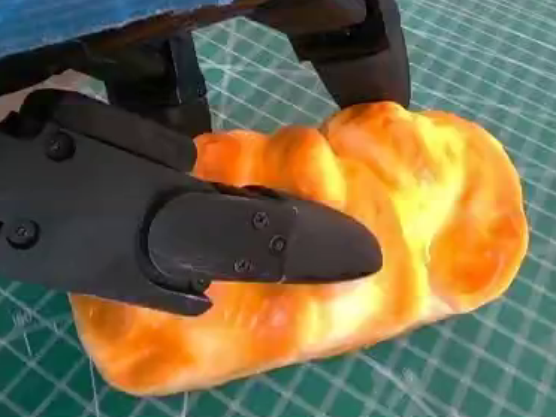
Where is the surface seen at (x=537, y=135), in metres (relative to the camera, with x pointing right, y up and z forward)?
(0.094, 0.026, 0.207)

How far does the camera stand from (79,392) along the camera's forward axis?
0.151m

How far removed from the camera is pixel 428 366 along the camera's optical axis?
0.526 feet

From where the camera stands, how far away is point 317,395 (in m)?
0.155

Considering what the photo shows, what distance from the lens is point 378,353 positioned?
162mm

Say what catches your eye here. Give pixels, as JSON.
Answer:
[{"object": "elongated golden bread", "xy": [413, 212]}]

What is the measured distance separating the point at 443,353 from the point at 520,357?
0.071 ft

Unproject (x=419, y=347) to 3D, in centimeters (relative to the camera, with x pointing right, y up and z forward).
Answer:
(3.9, -3.8, 16.3)

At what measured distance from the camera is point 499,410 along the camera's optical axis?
0.156m

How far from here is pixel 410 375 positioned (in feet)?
0.521

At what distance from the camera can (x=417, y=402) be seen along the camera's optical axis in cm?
15.5

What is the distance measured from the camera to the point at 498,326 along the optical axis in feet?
0.549
